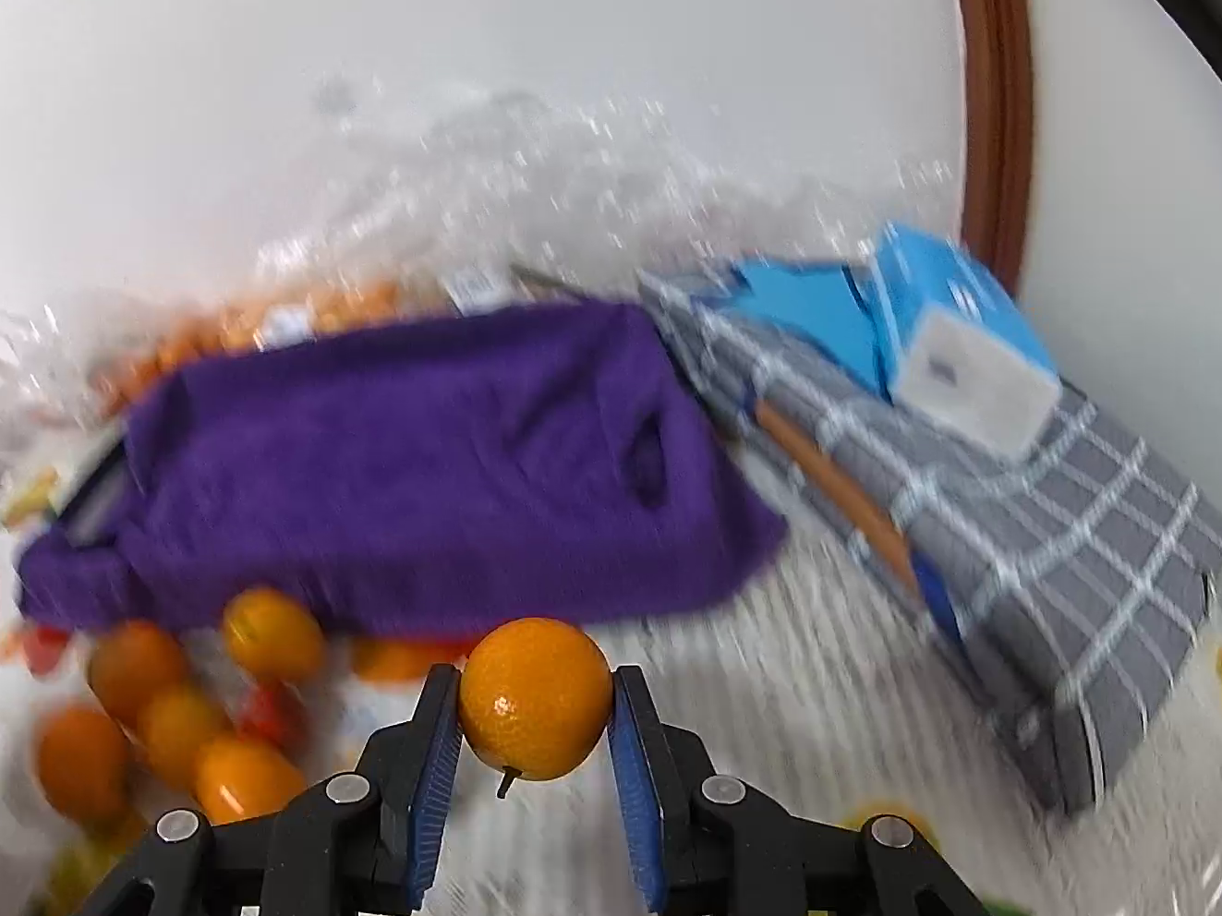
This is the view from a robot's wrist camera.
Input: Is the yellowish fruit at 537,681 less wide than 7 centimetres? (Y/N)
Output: Y.
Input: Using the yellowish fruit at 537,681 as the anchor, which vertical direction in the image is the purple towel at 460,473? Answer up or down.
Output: up
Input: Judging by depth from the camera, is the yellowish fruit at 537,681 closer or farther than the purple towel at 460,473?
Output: closer
